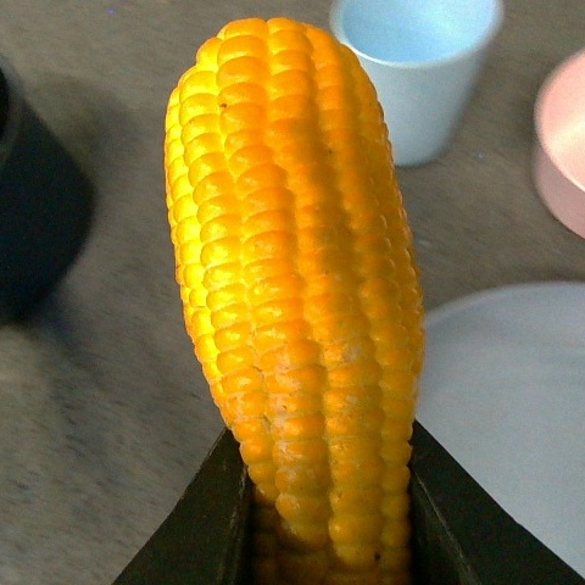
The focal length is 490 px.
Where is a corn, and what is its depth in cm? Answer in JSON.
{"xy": [296, 271], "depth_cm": 7.4}
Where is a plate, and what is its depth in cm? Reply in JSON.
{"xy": [545, 378], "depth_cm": 21.8}
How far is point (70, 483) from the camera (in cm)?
23.9
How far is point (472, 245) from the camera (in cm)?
25.9
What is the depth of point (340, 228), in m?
0.077
